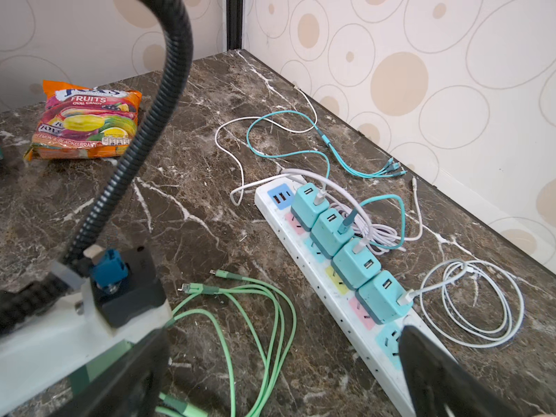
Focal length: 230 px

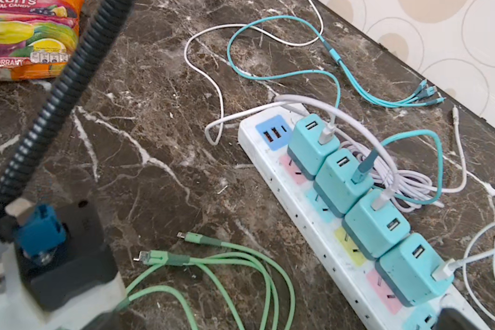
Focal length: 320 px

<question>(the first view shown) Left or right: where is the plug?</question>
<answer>Right.</answer>
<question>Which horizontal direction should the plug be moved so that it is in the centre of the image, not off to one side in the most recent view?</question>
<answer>Left.</answer>
